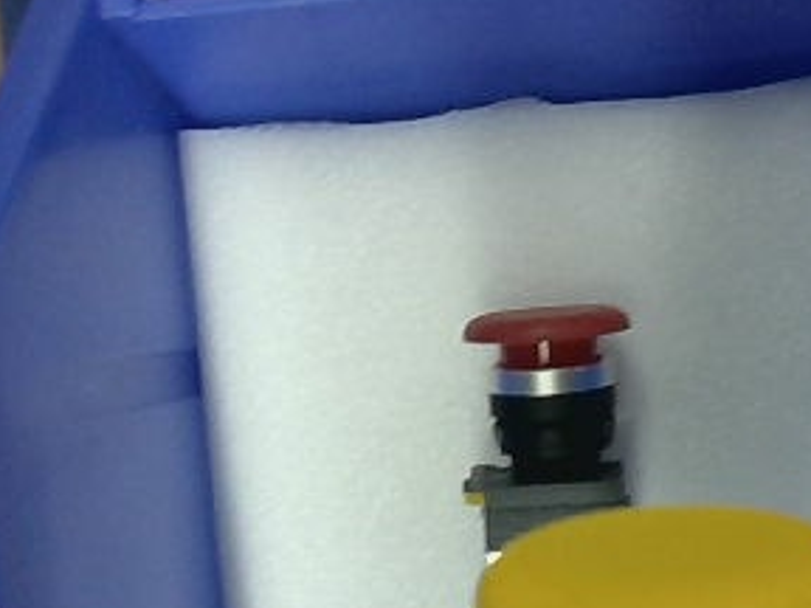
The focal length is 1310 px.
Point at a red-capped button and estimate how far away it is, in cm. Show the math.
Position in the image: (539, 339)
Endpoints: (466, 336), (601, 336)
Span in pixels = 601 - 466 = 135 px
Real span ≈ 3.1 cm
Distance = focal length × real span / span in pixels = 1310 × 3.1 / 135 = 30.1 cm
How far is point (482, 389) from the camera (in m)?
0.322
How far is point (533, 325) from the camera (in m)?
0.287
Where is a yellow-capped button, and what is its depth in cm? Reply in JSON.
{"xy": [665, 600], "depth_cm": 13.7}
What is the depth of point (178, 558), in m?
0.306
